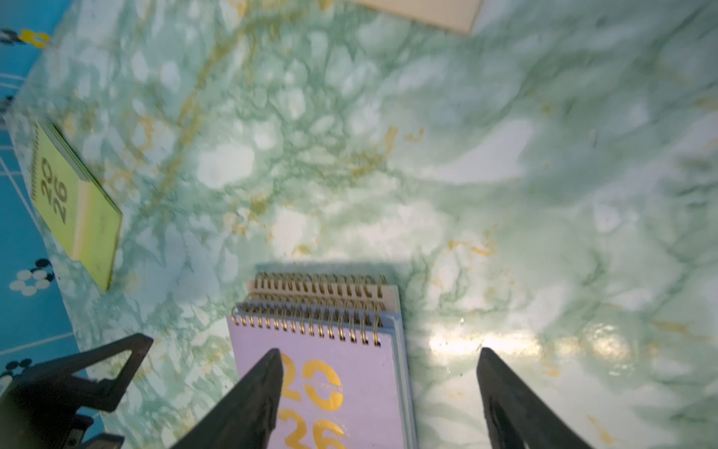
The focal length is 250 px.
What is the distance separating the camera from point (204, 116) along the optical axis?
0.231 m

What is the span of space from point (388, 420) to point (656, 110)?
20.4cm

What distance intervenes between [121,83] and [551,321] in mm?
446

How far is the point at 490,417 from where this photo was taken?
8.4 centimetres

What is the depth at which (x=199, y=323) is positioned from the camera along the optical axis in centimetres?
28.3

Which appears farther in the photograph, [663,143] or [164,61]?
[164,61]

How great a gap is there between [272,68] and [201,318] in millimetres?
256

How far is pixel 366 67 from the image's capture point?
0.544 feet

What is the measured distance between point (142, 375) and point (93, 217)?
22.0cm

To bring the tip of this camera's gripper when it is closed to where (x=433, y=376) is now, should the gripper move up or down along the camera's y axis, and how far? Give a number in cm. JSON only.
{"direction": "down", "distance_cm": 5.3}

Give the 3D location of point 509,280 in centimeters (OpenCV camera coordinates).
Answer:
(8.2, 3.4, 15.1)

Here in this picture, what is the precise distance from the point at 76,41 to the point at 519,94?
0.478 meters

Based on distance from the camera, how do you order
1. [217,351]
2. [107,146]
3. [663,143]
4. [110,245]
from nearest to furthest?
[663,143] < [217,351] < [107,146] < [110,245]

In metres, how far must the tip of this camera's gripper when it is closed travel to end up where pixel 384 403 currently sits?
0.074

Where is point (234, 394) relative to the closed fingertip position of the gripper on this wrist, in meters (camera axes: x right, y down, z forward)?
(-0.039, -0.005, -0.025)

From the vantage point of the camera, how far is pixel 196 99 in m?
0.233

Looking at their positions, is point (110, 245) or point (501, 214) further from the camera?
point (110, 245)

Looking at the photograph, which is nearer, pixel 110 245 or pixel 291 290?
pixel 291 290

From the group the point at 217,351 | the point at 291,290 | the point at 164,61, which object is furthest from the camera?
the point at 217,351

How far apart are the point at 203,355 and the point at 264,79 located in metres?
0.288

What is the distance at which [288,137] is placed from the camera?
7.79 inches

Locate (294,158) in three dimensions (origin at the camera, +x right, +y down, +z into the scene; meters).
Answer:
(-0.062, -0.045, 0.199)

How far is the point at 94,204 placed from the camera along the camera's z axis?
0.338 metres

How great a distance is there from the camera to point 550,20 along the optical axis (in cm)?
12.6

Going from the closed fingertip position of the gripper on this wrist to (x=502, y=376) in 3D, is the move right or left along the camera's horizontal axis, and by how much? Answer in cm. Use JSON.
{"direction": "right", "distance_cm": 4.0}

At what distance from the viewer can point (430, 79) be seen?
0.152 metres

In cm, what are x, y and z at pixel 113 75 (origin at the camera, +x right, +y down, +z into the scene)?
(-28.8, -15.0, 27.8)
